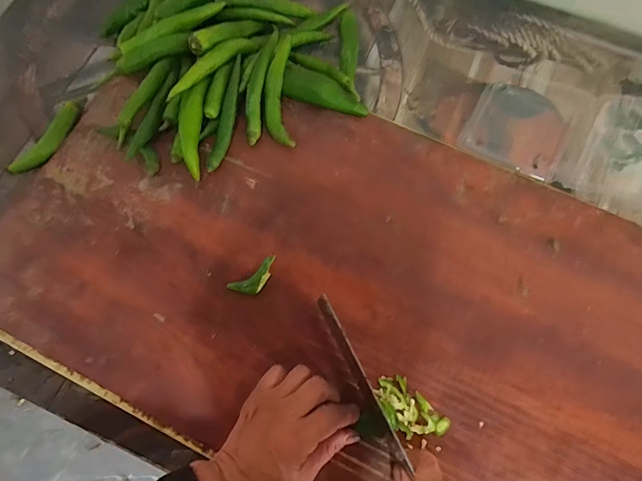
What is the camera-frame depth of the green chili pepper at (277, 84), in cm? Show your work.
Edge pixels: (285, 34), (289, 147)
Real span parallel to the image plane ≈ 12.9 cm
Span in the image = √((289 - 285)² + (147 - 34)²) = 113 px
Focal length ≈ 390 px
Depth = focal length × real span / span in the image = 390 × 12.9 / 113 = 44.5 cm
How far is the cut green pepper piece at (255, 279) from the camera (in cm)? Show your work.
Edge pixels: (227, 289), (275, 256)
Real span parallel to the image plane ≈ 5.8 cm
Span in the image = √((275 - 227)² + (289 - 256)²) = 58 px
Depth = focal length × real span / span in the image = 390 × 5.8 / 58 = 39.0 cm
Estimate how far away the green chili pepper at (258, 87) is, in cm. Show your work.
Edge pixels: (274, 29), (252, 145)
Real span parallel to the image plane ≈ 13.7 cm
Span in the image = √((274 - 252)² + (145 - 29)²) = 118 px
Depth = focal length × real span / span in the image = 390 × 13.7 / 118 = 45.3 cm
